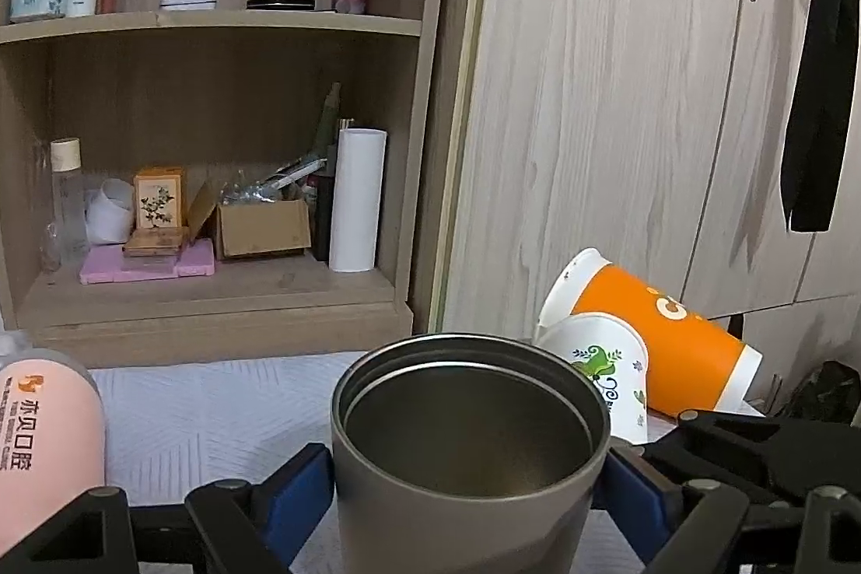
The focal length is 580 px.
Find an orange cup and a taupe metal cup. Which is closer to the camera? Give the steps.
Orange cup: at (698, 367), depth ≈ 32.4 cm
Taupe metal cup: at (470, 448), depth ≈ 17.7 cm
Depths: 17.7 < 32.4
Answer: taupe metal cup
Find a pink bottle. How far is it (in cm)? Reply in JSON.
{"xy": [37, 451], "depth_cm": 16.2}
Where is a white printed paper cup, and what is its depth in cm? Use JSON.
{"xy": [603, 346], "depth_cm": 28.6}
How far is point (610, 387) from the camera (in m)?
0.265
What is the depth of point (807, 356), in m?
1.139
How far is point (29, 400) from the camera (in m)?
0.180
